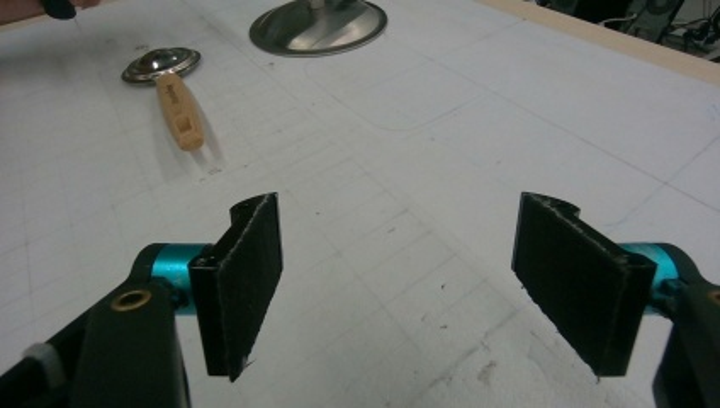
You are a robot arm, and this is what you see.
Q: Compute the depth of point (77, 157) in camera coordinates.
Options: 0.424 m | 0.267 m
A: 0.267 m
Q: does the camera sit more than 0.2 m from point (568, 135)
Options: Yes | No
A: Yes
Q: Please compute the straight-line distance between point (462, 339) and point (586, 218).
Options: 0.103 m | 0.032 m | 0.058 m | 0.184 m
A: 0.103 m
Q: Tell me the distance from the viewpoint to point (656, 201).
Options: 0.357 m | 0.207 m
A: 0.207 m
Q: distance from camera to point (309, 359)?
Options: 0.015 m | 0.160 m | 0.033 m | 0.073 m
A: 0.160 m
